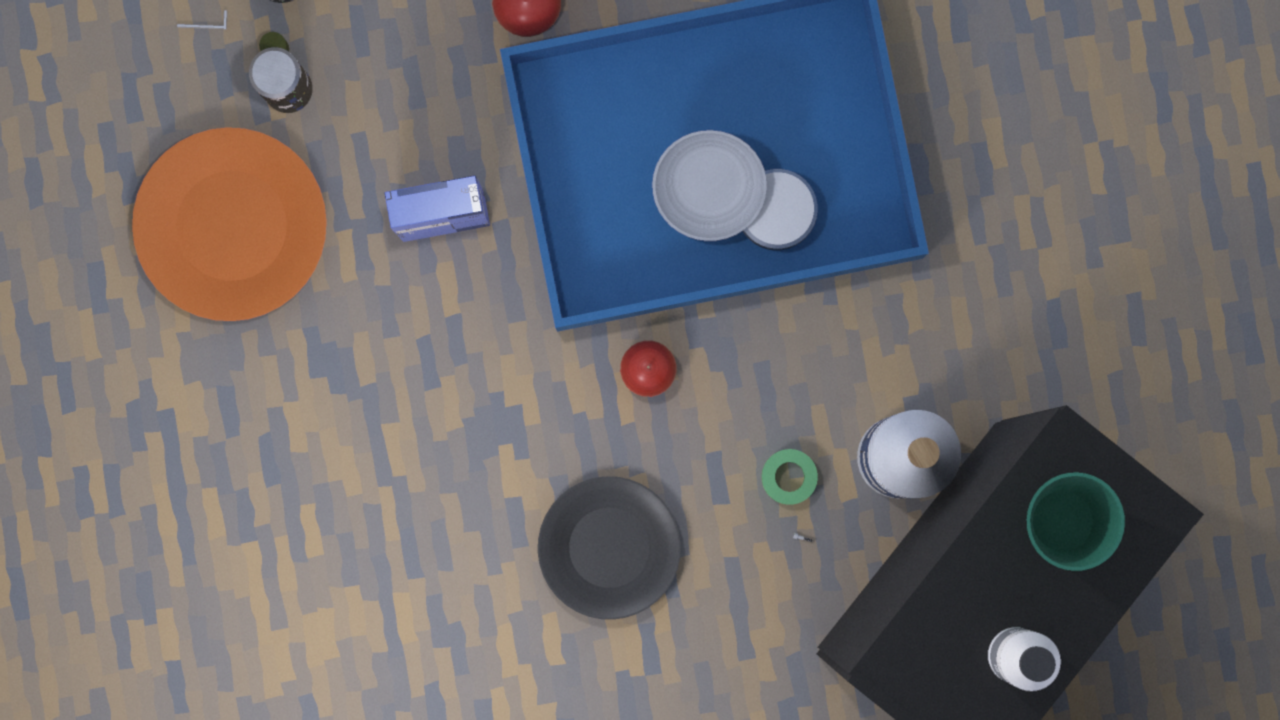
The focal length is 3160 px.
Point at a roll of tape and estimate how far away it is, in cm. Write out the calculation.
Location: (807, 472)
Opposite edges: (770, 496), (809, 457)
Size in pixels = sqrt((809 - 770)**2 + (496 - 457)**2) = 55 px
Actual size ~ 5.9 cm
Depth = focal length * actual size / size in pixels = 3160 * 5.9 / 55 = 339.0 cm
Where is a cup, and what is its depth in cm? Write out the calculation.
Location: (1075, 521)
Opposite edges: (1076, 473), (1076, 570)
Size in pixels = 570 - 473 = 97 px
Actual size ~ 8.6 cm
Depth = focal length * actual size / size in pixels = 3160 * 8.6 / 97 = 280.2 cm
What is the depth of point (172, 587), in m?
3.377
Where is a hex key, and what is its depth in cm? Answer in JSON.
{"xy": [207, 26], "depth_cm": 340.1}
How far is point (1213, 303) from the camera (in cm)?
339.0
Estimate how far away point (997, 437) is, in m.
3.227
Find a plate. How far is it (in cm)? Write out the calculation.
Location: (609, 547)
Opposite edges: (538, 541), (679, 554)
Size in pixels = sqrt((679 - 538)**2 + (554 - 541)**2) = 142 px
Actual size ~ 15.1 cm
Depth = focal length * actual size / size in pixels = 3160 * 15.1 / 142 = 336.0 cm
